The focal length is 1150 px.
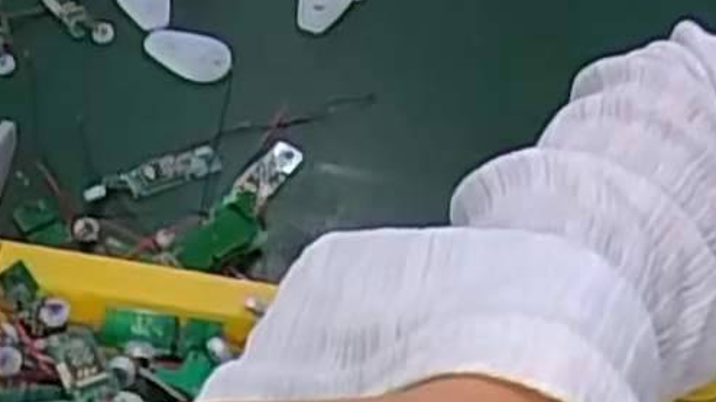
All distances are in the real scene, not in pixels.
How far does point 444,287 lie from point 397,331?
0.049 ft

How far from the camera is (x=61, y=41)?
0.456m

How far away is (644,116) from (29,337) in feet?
0.607

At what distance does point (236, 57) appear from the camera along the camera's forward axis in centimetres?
44.8

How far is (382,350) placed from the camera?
0.254 m

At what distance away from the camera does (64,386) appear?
0.309 m

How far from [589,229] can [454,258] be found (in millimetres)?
33

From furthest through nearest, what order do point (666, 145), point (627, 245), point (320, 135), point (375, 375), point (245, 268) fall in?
1. point (320, 135)
2. point (245, 268)
3. point (666, 145)
4. point (627, 245)
5. point (375, 375)

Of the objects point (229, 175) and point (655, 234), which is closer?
point (655, 234)

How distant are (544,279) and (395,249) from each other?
0.045 m

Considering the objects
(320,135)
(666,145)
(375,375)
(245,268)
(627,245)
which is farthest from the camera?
(320,135)

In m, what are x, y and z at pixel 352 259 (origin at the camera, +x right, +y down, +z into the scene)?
(-0.002, 0.014, 0.290)

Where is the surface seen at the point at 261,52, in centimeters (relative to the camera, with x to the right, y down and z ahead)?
(-3.9, -6.0, 45.9)

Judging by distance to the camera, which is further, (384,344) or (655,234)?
(655,234)

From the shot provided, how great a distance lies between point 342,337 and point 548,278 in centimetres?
4.9

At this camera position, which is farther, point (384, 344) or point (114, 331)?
point (114, 331)

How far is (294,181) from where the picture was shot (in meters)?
0.416

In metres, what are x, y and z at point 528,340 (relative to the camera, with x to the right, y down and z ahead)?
(0.033, 0.027, 0.227)

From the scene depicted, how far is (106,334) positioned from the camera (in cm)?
32.8

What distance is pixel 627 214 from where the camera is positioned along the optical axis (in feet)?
0.937

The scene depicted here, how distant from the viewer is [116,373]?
0.311 meters

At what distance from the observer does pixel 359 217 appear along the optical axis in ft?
1.369

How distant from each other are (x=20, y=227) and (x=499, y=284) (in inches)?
7.81
